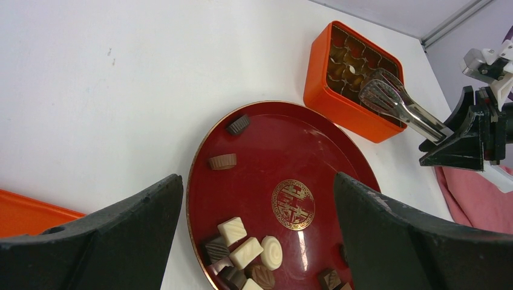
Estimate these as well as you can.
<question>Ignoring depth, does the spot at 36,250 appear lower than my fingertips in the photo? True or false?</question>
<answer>true</answer>
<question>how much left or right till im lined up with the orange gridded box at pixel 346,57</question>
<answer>right by 167 millimeters</answer>
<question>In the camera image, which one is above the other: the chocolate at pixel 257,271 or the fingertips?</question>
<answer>the fingertips</answer>
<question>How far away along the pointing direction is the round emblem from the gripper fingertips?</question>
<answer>95 millimeters</answer>
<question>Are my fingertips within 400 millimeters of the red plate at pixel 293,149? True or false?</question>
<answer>true</answer>
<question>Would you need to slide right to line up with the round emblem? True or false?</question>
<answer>true</answer>
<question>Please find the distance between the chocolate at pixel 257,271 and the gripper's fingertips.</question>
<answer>189 millimeters</answer>
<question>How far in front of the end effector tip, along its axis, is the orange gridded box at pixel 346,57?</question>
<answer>362 millimeters</answer>
